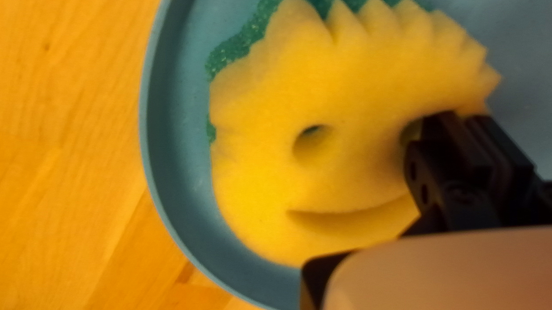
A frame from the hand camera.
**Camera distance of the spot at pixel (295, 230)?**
16.2 cm

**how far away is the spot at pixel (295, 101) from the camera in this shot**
13.3 cm

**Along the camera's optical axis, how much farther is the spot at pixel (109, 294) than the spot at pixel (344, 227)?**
5.6 cm

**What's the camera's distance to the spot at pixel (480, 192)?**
11.3 cm

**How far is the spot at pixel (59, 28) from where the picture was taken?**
14.2 cm

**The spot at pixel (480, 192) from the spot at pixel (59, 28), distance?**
13.4 cm

